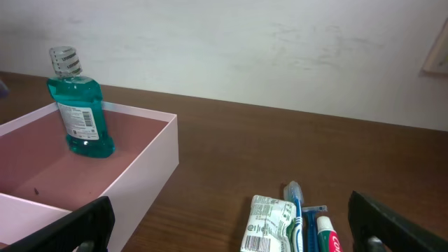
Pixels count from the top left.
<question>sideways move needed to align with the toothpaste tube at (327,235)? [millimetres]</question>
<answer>right: 119 mm</answer>
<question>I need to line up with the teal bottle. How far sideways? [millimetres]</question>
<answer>left: 205 mm</answer>
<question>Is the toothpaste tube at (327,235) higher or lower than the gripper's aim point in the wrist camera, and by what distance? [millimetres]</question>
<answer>down: 149 mm</answer>
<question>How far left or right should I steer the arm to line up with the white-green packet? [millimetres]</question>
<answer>right: 51 mm</answer>
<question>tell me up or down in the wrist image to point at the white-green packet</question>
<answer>down</answer>
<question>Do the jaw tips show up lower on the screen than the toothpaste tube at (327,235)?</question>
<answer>no</answer>
